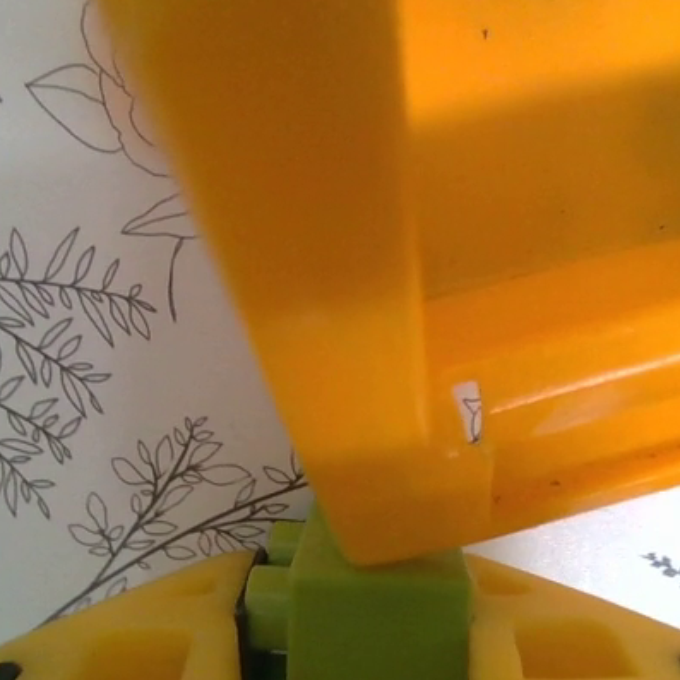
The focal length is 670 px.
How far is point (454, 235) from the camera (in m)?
0.096
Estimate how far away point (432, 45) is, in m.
0.094
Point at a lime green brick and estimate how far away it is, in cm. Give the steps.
Pixel: (377, 636)
Endpoints: (290, 629), (468, 634)
Span in the image = √((468 - 290)² + (634 - 629)²) = 178 px
Actual span ≈ 1.8 cm
Depth = focal length · actual span / span in the image = 670 · 1.8 / 178 = 6.8 cm
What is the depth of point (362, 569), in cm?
6.8
